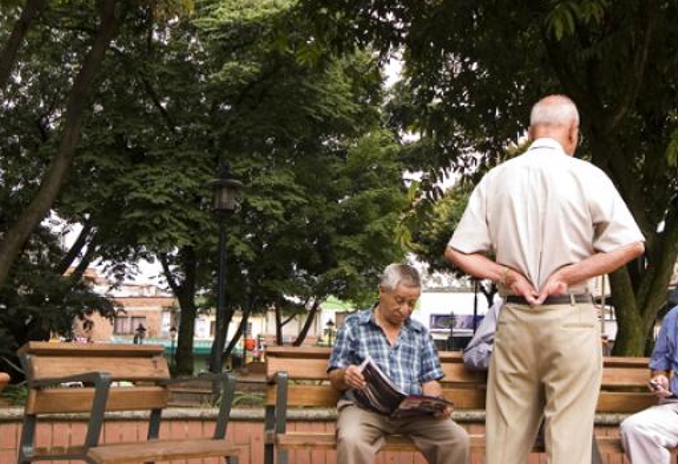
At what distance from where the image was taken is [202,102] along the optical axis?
23665 millimetres

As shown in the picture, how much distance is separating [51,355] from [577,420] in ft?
8.28

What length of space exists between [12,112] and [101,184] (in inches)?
158

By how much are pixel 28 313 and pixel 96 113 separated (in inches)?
196

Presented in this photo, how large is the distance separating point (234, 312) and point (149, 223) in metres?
6.26

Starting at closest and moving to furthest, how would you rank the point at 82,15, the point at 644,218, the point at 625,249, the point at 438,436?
the point at 625,249
the point at 438,436
the point at 644,218
the point at 82,15

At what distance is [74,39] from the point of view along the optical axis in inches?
928

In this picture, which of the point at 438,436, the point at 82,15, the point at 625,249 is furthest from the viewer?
the point at 82,15

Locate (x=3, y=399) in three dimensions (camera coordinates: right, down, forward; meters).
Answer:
(-2.42, 1.21, 7.24)

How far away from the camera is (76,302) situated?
22617 mm

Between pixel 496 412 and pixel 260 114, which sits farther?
pixel 260 114

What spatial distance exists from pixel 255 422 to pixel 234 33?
17772mm

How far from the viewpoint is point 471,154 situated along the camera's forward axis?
12.6 metres

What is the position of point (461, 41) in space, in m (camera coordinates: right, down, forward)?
(1.27, -1.97, 10.39)

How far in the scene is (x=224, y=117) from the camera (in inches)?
921

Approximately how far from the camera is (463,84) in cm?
1129

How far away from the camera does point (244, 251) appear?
22592 mm

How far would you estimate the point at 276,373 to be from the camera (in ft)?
17.3

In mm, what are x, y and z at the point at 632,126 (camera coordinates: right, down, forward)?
(3030, -1090, 10232)

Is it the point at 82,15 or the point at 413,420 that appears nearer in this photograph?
the point at 413,420

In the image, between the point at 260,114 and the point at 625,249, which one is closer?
the point at 625,249

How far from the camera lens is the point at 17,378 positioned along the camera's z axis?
17.2m

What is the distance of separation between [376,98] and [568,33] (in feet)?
58.3
